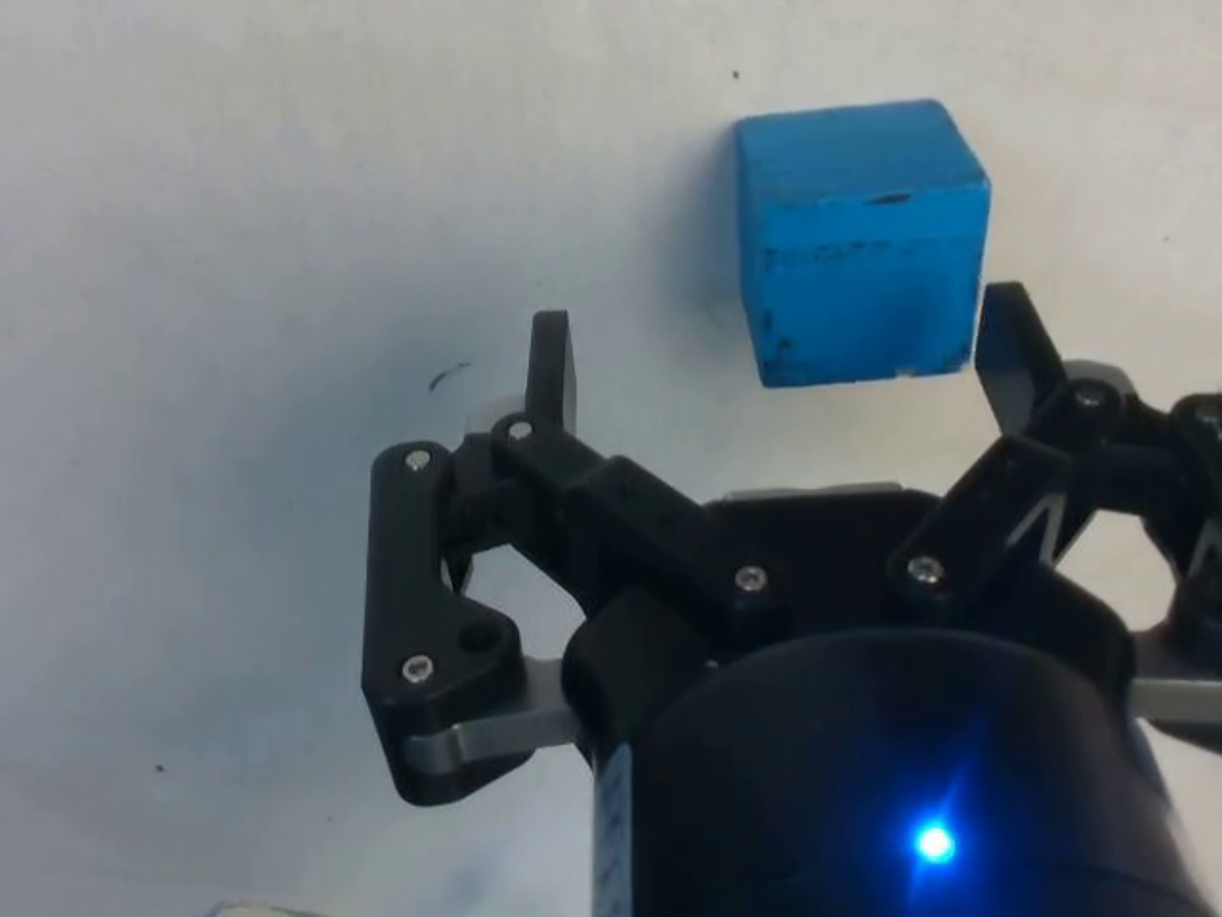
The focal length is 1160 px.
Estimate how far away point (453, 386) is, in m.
0.340
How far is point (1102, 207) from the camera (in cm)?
30.5
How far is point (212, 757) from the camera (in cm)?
44.1
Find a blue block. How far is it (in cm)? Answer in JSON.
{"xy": [863, 201], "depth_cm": 25.1}
